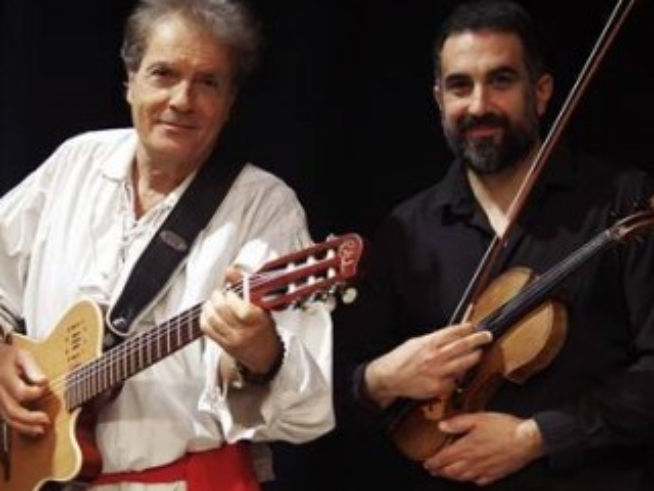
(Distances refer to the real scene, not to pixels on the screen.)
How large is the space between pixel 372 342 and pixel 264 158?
69 centimetres

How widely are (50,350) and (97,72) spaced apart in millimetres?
843

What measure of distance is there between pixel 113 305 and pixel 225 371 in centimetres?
24

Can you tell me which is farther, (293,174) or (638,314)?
(293,174)

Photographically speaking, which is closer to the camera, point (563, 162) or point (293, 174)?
point (563, 162)

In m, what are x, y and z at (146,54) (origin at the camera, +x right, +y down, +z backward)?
(-0.30, -0.32, -2.75)

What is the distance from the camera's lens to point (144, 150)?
9.08 ft

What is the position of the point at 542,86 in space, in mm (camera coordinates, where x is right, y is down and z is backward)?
(365, -268, -2819)

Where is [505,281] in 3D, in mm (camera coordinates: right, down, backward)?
(281, 57, -2608)

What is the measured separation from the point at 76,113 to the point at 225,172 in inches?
28.7

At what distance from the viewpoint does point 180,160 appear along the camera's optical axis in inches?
107

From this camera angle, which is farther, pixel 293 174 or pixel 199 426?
pixel 293 174

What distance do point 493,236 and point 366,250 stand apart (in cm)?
27

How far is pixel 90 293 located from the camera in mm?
2707

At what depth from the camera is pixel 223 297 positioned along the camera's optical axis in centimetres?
244

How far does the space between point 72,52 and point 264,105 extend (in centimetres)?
41

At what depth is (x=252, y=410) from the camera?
2.53 metres

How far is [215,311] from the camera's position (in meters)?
2.43

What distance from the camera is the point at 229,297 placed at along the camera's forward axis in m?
2.43

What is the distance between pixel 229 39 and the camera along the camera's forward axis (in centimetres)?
275

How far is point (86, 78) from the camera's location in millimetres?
3361
